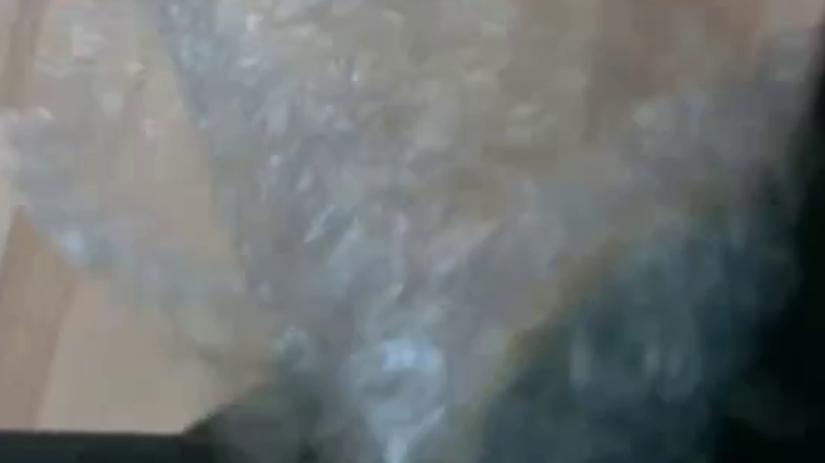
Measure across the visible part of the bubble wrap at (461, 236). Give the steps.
Physical size: about 20.4 cm
Edges: (56, 236), (788, 236)
Apparent size = 788 - 56 = 732 px
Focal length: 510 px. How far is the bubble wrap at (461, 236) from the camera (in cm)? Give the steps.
Distance from the camera = focal length * physical size / apparent size = 510 * 20.4 / 732 = 14.2 cm
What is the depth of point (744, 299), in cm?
14.7
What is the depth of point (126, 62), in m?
0.132
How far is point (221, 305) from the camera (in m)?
0.137
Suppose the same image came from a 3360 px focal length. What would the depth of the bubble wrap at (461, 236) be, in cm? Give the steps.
Distance from the camera = focal length * physical size / apparent size = 3360 * 20.4 / 732 = 93.6 cm
